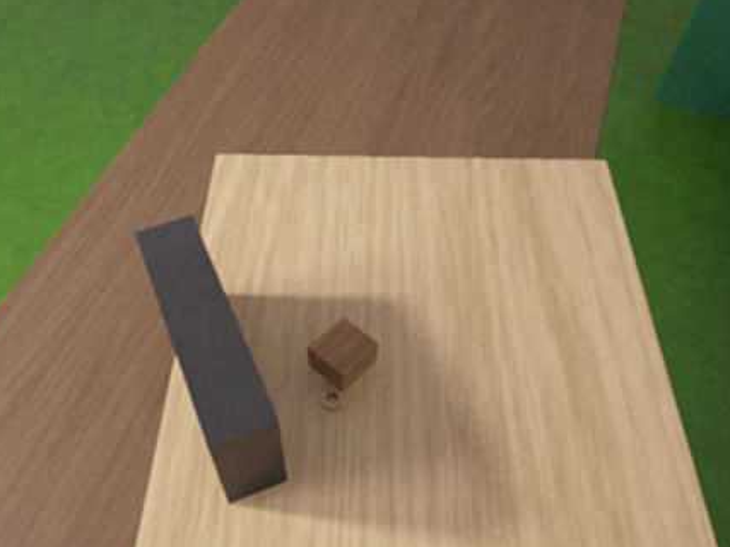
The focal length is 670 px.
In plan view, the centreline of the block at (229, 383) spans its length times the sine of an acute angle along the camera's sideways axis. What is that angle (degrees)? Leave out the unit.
27
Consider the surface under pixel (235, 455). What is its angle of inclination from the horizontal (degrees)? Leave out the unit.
90
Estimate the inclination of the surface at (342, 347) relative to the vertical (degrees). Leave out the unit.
90
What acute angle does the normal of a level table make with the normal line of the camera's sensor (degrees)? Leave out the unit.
39
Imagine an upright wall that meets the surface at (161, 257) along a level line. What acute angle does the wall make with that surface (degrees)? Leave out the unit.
90
